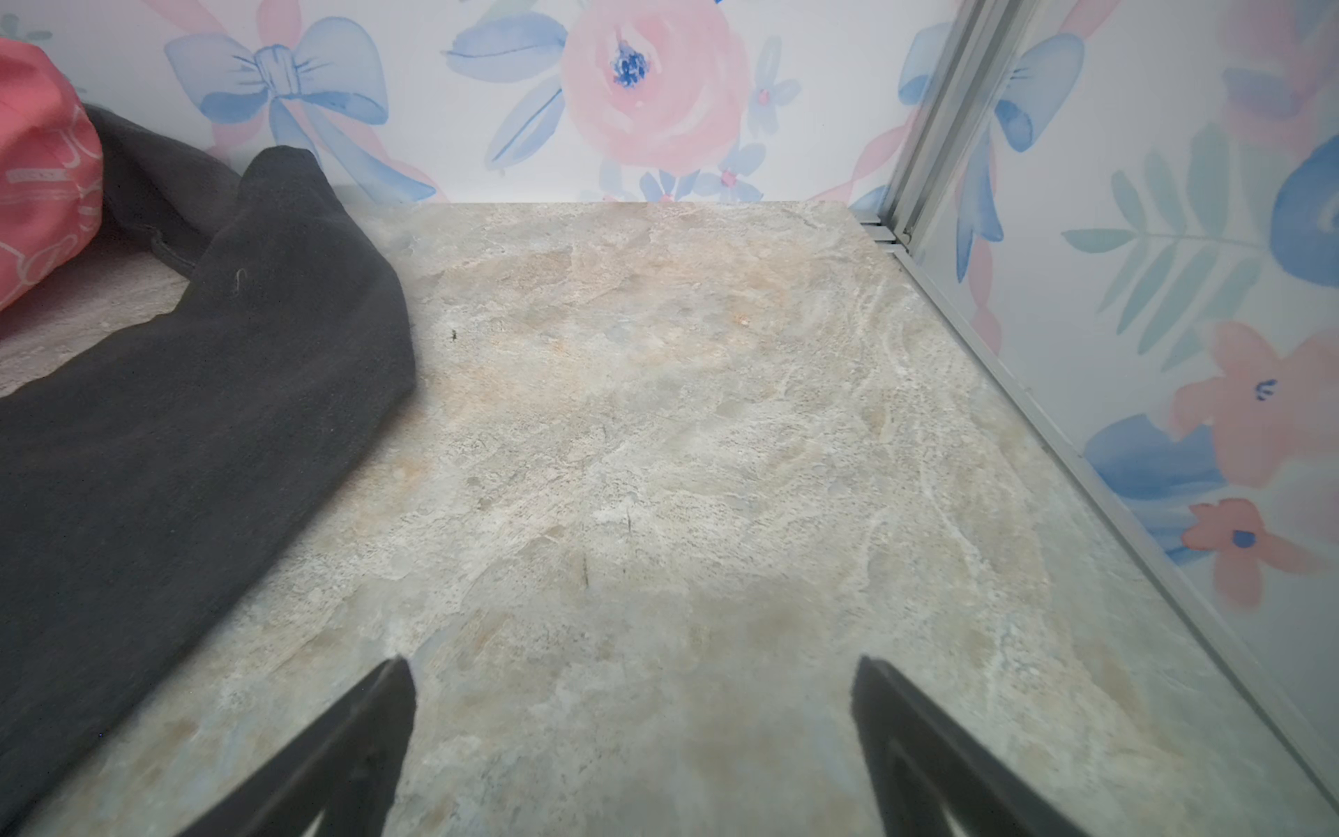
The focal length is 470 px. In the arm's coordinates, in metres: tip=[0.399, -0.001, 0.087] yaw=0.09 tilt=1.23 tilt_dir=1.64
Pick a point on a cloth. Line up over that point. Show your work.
Cloth: pixel (178, 446)
Where the gripper would land: (621, 763)
Error right in the image ≈ -0.198 m
Error up in the image ≈ 0.110 m
Image right, in the arm's axes = (cos(yaw), sin(yaw)) = (cos(0.09), sin(0.09)) = (0.996, 0.090)
Image up, in the arm's axes = (-sin(yaw), cos(yaw)) = (-0.090, 0.996)
Move = error right * image right + error up * image up = -0.198 * (0.996, 0.090) + 0.110 * (-0.090, 0.996) = (-0.207, 0.092) m
Target = tip + move = (0.399, -0.001) + (-0.207, 0.092) = (0.192, 0.091) m
Length of the move = sqrt((-0.207)^2 + 0.092^2) = 0.227 m
Lined up already (within 0.02 m)? 0.227 >= 0.02, so no
